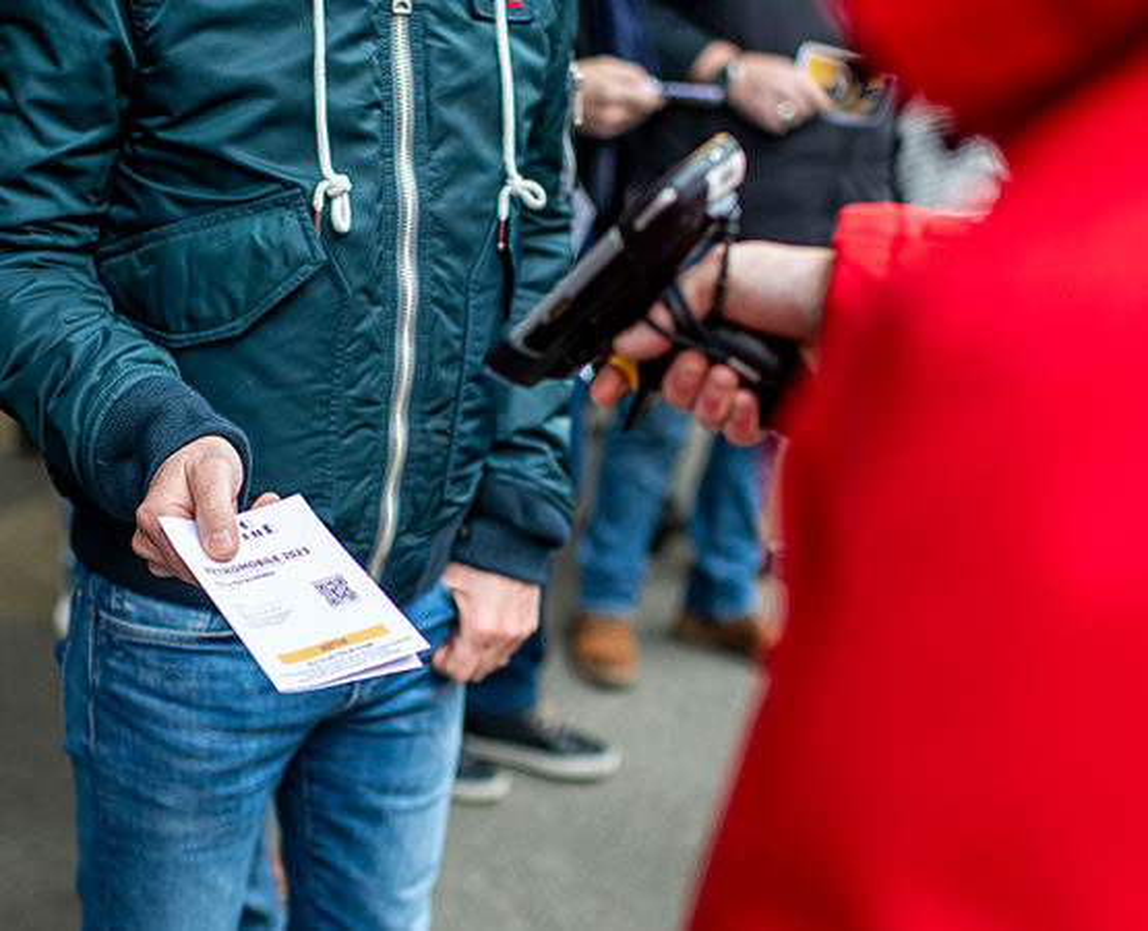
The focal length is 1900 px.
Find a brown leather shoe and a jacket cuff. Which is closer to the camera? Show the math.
Brown leather shoe: at (727, 634), depth ≈ 263.8 cm
Jacket cuff: at (154, 441), depth ≈ 111.2 cm
Depths: 111.2 < 263.8
Closer: jacket cuff
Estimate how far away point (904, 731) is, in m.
0.732
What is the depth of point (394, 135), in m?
1.201
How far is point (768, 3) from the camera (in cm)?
215.8
